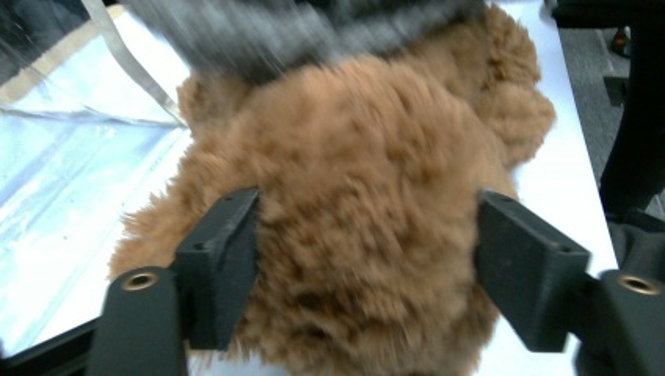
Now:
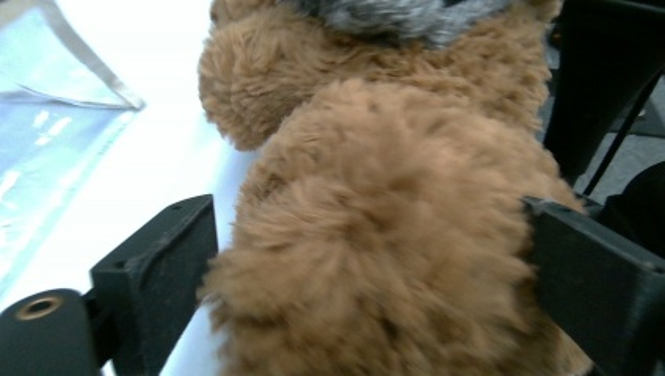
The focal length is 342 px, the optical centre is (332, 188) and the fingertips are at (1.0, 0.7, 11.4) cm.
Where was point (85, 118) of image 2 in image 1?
[139, 135]
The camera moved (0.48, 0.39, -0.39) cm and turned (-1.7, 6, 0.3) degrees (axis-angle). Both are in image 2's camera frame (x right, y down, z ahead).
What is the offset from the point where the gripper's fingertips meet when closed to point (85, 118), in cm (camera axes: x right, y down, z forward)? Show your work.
Same point in image 1: (139, 135)
Lens distortion: small
Corrected for the turn = (139, 135) rotated by (1.7, -6, -0.3) degrees = (87, 122)
Parallax in y = 122 − 118 = 4 px, too small to triangulate
Depth by eye ≈ 26.9 cm
Right of the camera ≈ -19.7 cm
Down from the camera ≈ -5.6 cm
Offset = (right, down, depth) − fingertips = (-19.7, -5.6, 26.9) − (1.0, 0.7, 11.4) = (-20.7, -6.3, 15.5) cm
Between the fingers? no
